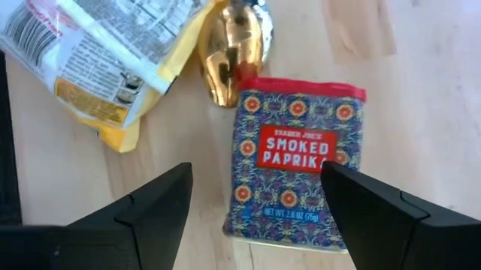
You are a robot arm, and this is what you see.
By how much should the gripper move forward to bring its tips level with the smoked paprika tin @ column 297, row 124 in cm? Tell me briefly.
1.8 centimetres.
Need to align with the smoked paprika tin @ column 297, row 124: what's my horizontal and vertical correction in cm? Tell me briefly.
Shift it 1.8 centimetres to the right and 1.7 centimetres up.
